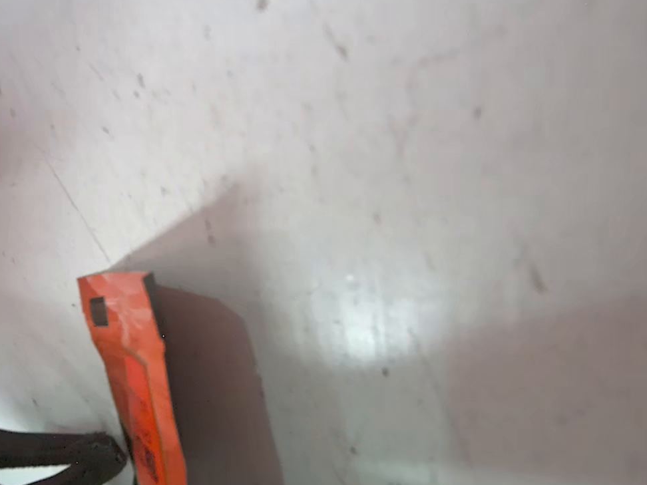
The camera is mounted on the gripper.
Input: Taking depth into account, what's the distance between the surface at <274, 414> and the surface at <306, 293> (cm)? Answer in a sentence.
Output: The segment joining the surface at <274, 414> and the surface at <306, 293> has a length of 3.1 cm.
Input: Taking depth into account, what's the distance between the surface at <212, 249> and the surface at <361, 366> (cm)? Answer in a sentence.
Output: The segment joining the surface at <212, 249> and the surface at <361, 366> has a length of 3.9 cm.
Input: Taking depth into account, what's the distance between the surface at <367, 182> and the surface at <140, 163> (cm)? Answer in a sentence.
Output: The segment joining the surface at <367, 182> and the surface at <140, 163> has a length of 5.6 cm.
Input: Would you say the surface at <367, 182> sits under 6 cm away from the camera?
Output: no
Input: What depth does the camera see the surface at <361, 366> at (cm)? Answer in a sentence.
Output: In this image, the depth of the surface at <361, 366> is roughly 8.7 cm.
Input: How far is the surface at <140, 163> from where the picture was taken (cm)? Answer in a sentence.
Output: From the lens, the surface at <140, 163> is about 10.3 cm away.
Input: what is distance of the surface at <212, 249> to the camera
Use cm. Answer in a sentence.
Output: In camera coordinates, the surface at <212, 249> has a depth of 9.8 cm.
